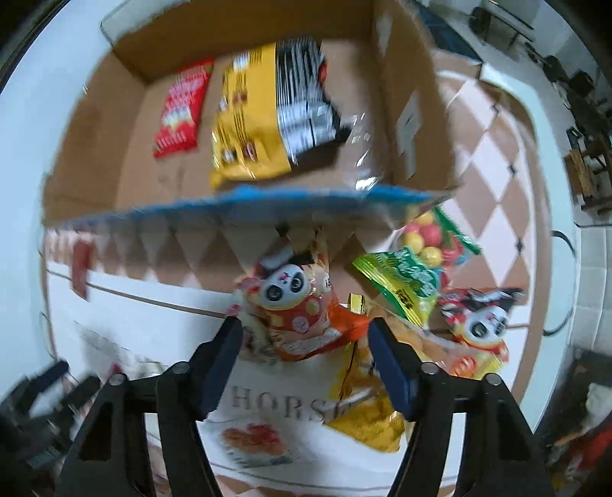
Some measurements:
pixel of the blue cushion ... blue cushion not visible
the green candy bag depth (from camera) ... 164 mm
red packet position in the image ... 180,111
